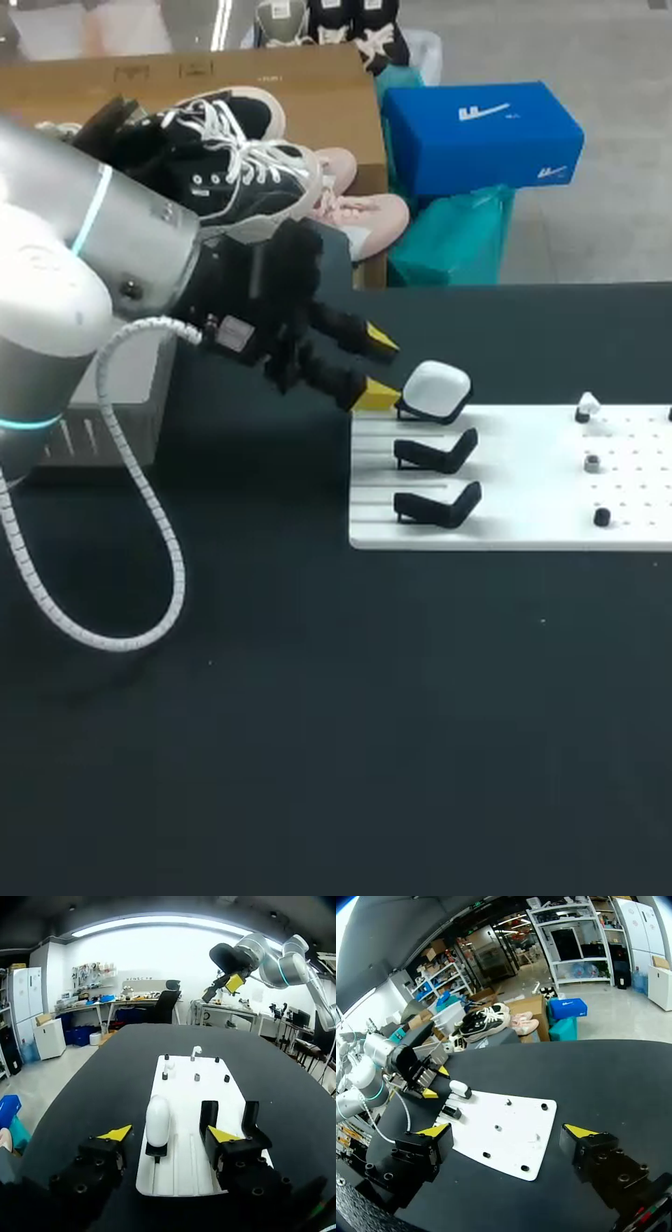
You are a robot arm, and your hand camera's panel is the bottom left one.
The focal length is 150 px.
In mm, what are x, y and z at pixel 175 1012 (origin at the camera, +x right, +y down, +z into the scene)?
(135, -979, 2692)

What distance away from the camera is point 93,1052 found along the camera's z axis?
2198 mm

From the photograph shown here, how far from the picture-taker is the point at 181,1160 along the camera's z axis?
0.136 m

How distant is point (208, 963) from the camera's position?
244.4 centimetres

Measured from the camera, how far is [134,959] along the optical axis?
244.9cm

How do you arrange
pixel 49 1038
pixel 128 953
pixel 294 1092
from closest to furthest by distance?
pixel 294 1092 → pixel 49 1038 → pixel 128 953

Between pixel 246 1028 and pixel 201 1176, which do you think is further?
pixel 246 1028

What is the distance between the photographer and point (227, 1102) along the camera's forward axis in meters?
0.221

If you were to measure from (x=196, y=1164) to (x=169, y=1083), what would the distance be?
15.2 cm

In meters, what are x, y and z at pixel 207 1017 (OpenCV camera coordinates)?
(0.744, -0.894, 2.699)

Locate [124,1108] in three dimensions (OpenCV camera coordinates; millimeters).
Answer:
(-67, 68, 215)

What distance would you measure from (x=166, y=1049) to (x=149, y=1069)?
4.69 inches

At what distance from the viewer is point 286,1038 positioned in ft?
8.545

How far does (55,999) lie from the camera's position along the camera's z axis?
240.8 centimetres

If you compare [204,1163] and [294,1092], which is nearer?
[204,1163]

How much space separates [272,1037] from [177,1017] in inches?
101.22

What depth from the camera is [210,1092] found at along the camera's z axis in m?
0.243

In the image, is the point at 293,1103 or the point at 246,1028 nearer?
the point at 293,1103

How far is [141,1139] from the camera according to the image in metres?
0.167

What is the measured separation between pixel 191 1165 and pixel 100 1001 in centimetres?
299.3

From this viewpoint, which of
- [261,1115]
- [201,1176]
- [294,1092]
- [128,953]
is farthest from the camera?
[128,953]

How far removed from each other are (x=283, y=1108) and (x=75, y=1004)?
10.894 feet

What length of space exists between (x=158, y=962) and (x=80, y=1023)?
7.089 ft
